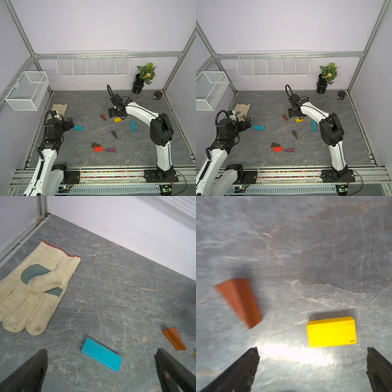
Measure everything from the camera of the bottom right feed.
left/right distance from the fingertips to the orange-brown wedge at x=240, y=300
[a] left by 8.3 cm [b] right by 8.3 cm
a
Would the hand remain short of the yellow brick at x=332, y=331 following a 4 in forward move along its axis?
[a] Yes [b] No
b
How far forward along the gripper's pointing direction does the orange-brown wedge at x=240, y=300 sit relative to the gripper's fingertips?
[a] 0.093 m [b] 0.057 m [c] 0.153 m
b
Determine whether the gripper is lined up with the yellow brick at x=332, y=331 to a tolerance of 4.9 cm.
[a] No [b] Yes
b
